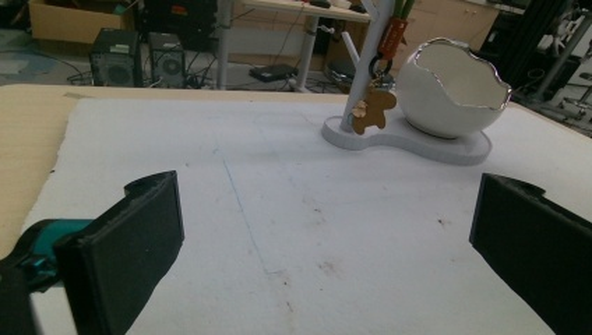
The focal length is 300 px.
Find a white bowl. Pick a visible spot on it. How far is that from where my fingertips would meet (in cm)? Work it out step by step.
Where the fingertips would meet: pixel (322, 187), depth: about 11.4 cm
White bowl: pixel (460, 88), depth: about 42.4 cm
Forward = object depth - fingertip depth = 42.4 - 11.4 = 31.0 cm
Right of the fingertips: about 22.0 cm
Down from the fingertips: about -11.8 cm
Distance = sqrt(forward^2 + right^2 + down^2) = sqrt(31.0^2 + 22.0^2 + (-11.8)^2) = 39.8 cm
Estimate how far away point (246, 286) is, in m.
0.183
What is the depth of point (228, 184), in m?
0.257
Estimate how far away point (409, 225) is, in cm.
26.0
